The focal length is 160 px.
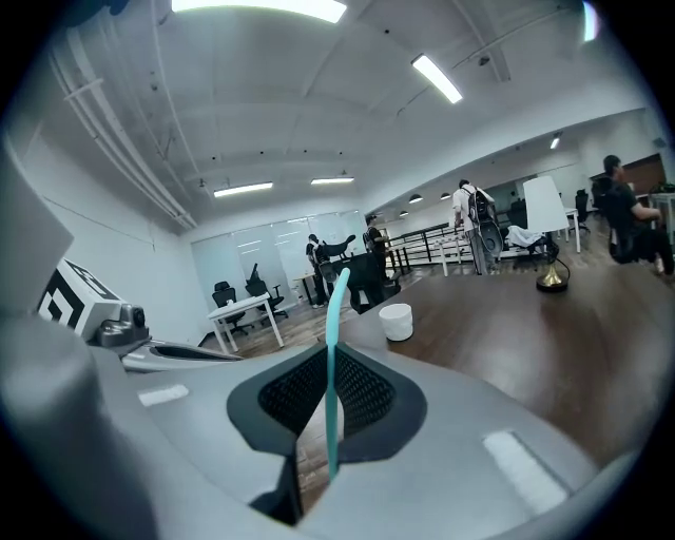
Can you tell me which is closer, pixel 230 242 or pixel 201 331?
pixel 201 331

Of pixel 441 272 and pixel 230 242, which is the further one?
pixel 230 242

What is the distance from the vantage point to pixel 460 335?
34.9cm

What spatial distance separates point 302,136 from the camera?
2.87 meters

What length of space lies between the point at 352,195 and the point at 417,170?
7.901 ft

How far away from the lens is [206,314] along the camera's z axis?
3.16m

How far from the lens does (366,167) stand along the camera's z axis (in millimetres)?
4550

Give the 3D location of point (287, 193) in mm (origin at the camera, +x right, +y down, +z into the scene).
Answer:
(-1409, -2100, 4271)

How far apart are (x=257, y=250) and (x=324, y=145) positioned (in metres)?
3.14

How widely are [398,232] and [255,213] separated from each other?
15.104ft

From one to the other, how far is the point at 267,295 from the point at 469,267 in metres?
3.72

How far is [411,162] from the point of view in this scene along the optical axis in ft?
10.91

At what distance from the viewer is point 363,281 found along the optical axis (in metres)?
1.54

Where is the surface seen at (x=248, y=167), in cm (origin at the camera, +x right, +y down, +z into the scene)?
(-202.5, -228.6, 306.3)

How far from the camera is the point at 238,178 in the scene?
3.26 metres

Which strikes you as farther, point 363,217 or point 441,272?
point 363,217

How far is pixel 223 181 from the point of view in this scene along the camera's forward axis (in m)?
3.15

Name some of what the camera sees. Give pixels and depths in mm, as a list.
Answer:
- teal straw [333,325]: 106 mm
